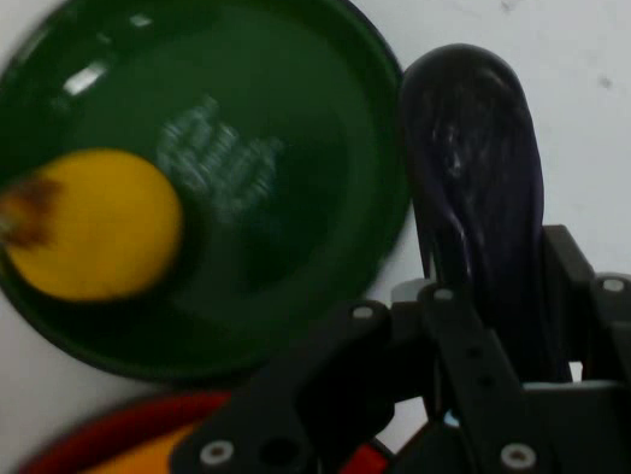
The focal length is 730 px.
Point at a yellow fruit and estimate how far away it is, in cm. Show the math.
Location: (95, 223)
Opposite edges: (91, 150), (91, 303)
Span in pixels = 303 - 150 = 153 px
Actual span ~ 7.0 cm
Distance from the camera = focal length * actual span / span in pixels = 730 * 7.0 / 153 = 33.4 cm
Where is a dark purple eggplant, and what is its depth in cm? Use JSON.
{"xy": [472, 185], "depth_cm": 18.3}
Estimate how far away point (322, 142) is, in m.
0.377
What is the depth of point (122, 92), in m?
0.378
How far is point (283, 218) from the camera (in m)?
0.368
